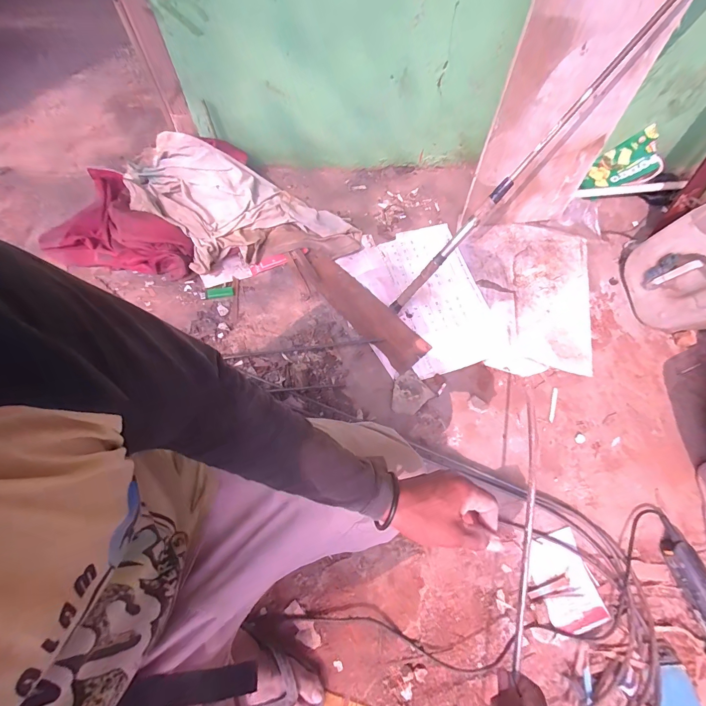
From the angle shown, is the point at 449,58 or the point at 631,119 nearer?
the point at 449,58

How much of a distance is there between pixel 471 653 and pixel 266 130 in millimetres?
1235

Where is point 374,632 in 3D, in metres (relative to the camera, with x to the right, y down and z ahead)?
(0.039, 0.514, 0.639)

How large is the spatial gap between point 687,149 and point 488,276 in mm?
697

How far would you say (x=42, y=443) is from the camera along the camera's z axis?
16.2 centimetres

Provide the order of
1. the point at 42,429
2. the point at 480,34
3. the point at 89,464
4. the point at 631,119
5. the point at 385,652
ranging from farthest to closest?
the point at 631,119 → the point at 480,34 → the point at 385,652 → the point at 89,464 → the point at 42,429

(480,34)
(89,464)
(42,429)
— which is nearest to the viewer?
(42,429)

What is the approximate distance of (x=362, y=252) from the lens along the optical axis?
3.047ft

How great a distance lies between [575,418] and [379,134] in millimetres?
868

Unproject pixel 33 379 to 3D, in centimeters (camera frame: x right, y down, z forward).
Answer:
(-13.9, 1.1, 15.1)

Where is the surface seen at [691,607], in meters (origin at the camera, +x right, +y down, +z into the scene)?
(0.655, 0.492, 0.672)

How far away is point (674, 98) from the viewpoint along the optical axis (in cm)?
86.6

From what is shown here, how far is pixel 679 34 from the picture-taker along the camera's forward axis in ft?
2.428

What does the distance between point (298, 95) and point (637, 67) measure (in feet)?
2.308

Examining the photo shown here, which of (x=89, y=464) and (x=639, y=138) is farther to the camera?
(x=639, y=138)

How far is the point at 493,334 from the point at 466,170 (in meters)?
0.531

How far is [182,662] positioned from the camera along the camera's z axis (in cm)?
32.2

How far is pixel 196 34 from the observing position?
2.231 feet

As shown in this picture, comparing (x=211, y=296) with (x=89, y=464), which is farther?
(x=211, y=296)

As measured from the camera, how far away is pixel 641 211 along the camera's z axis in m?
1.011

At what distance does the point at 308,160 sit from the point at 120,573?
39.49 inches

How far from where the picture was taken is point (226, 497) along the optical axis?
411 millimetres

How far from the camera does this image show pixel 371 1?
2.214ft
